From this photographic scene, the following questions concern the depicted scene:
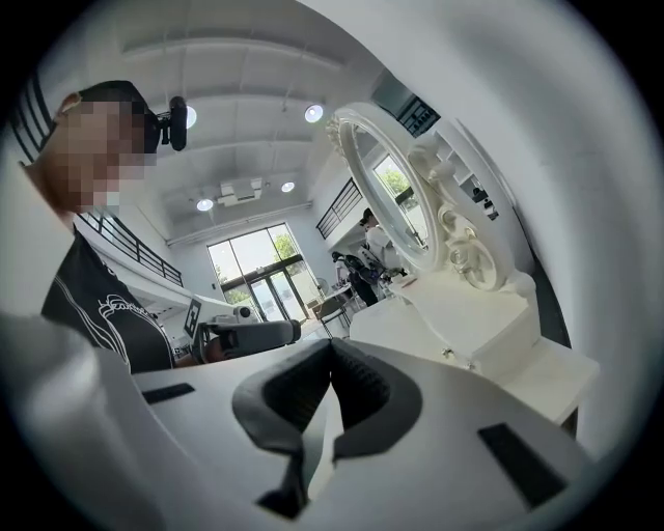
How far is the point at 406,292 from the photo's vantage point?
1.905ft

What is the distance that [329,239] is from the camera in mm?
6498

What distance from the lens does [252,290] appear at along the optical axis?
5218 mm

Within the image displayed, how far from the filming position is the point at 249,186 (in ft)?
15.325

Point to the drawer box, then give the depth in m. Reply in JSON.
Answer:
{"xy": [467, 316], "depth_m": 0.231}

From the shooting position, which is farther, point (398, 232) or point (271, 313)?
point (271, 313)

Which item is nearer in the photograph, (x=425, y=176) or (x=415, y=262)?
(x=425, y=176)

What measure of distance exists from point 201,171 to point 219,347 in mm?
5601

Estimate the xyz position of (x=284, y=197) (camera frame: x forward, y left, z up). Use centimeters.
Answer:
(605.6, 192.9, 276.0)

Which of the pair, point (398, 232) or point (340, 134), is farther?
point (398, 232)

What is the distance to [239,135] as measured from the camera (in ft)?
10.435

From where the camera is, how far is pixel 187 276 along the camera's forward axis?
4.089 m

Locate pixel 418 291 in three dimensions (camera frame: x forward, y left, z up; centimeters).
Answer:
(51.2, -30.9, -9.8)

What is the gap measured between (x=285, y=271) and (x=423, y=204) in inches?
234.08

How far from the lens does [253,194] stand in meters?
4.808

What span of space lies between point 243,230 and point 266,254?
1294mm

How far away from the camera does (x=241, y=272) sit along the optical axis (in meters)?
5.179

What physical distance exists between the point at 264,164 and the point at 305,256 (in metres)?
3.676
